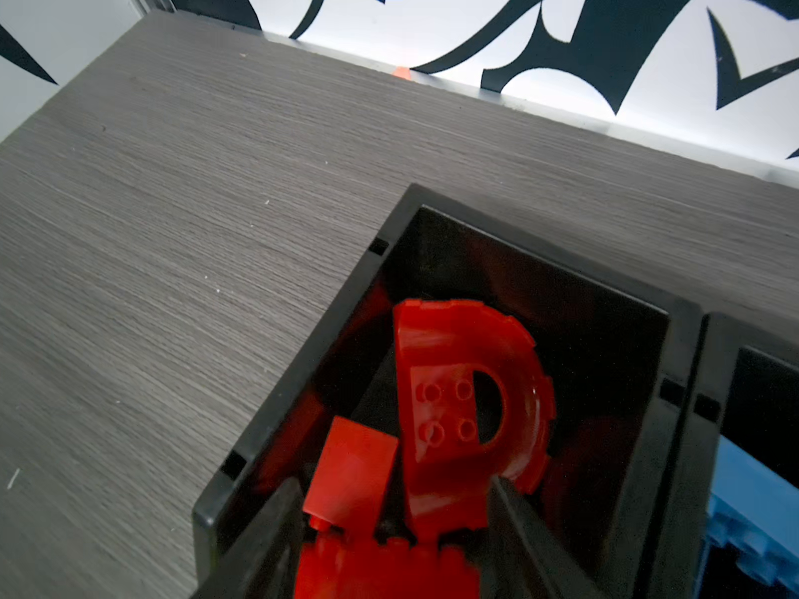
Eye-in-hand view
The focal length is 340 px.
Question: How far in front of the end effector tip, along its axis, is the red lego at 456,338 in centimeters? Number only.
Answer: 7

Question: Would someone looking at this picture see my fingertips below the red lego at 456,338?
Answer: yes

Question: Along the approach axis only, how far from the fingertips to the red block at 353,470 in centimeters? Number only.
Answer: 3

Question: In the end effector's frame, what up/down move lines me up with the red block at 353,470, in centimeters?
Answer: down: 3

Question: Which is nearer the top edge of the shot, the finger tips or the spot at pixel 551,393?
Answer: the spot at pixel 551,393

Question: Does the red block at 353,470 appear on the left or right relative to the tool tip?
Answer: left

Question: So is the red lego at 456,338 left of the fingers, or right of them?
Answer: right

